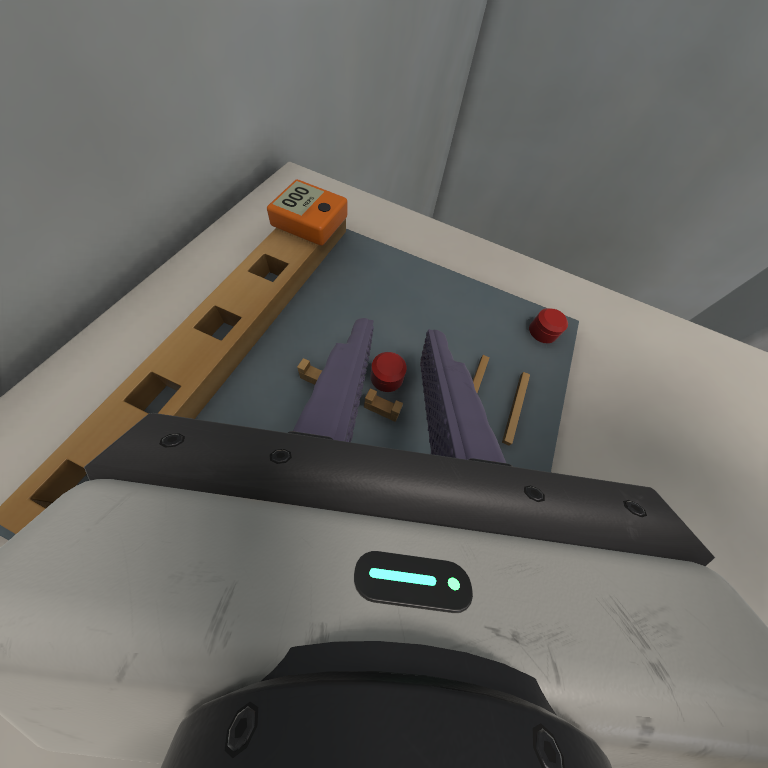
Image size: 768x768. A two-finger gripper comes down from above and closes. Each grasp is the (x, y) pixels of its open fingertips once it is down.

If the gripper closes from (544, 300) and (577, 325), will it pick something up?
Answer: No

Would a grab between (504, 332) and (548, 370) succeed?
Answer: No

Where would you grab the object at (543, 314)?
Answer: [[521, 314], [567, 346]]

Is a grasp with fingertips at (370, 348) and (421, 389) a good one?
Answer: Yes

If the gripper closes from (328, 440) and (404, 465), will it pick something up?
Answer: No

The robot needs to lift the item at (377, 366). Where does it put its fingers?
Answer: [[355, 369], [418, 383]]

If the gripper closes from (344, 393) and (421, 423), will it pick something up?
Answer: Yes

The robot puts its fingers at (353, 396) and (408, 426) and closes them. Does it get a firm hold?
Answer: Yes

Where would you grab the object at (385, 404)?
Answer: [[348, 394], [417, 423]]

